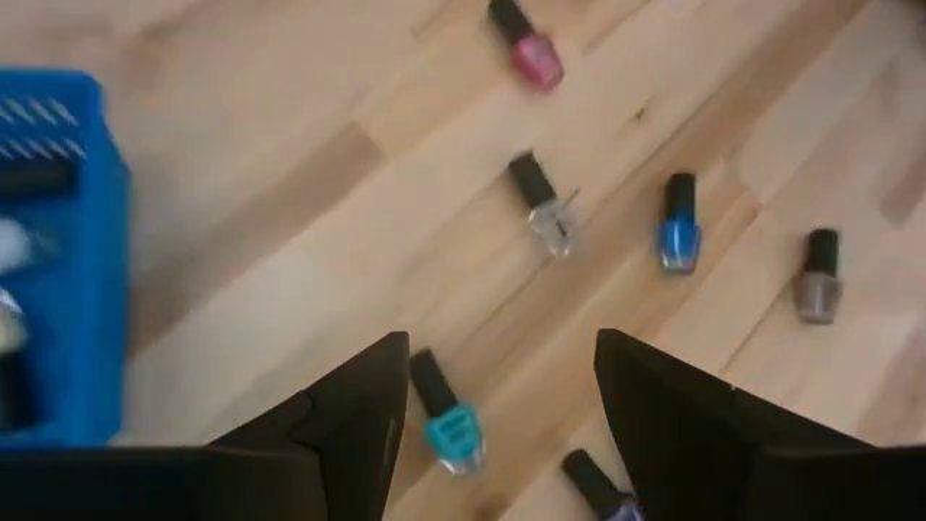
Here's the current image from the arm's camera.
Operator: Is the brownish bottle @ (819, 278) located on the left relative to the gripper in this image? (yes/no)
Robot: no
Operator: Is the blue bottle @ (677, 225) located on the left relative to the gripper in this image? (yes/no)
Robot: no
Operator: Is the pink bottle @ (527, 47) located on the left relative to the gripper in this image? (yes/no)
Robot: no
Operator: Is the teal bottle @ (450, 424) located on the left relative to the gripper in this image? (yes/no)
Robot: yes
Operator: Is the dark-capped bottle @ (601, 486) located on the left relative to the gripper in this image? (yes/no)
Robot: no
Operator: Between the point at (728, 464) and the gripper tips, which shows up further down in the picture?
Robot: the point at (728, 464)
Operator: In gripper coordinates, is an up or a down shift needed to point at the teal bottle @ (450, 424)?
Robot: down
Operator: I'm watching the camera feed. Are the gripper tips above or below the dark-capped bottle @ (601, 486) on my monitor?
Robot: above
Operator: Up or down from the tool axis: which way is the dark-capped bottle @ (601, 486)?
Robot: down
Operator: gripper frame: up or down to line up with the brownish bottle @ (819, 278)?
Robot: down
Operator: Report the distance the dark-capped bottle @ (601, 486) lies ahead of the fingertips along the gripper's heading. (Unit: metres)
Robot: roughly 0.089 m
